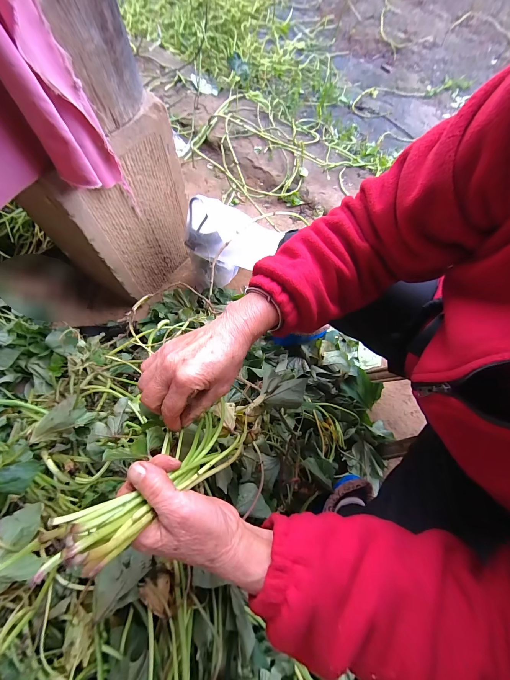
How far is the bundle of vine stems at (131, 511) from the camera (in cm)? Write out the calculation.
Endpoints: (33, 577), (246, 428)
Physical size: about 22.6 cm
Size in pixels = sqrt((246 - 33)^2 + (577 - 428)^2) = 260 px
Focal length: about 270 px
Distance from the camera = focal length * physical size / size in pixels = 270 * 22.6 / 260 = 23.5 cm
